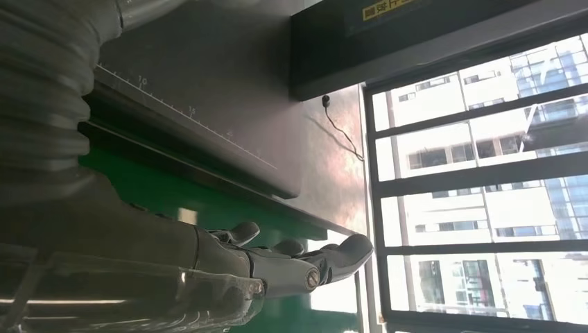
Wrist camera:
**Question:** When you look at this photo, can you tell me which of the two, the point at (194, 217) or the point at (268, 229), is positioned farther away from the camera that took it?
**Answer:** point at (268, 229)

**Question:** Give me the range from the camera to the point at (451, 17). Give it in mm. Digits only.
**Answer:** 314

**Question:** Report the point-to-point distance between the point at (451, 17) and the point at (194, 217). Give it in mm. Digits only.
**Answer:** 350

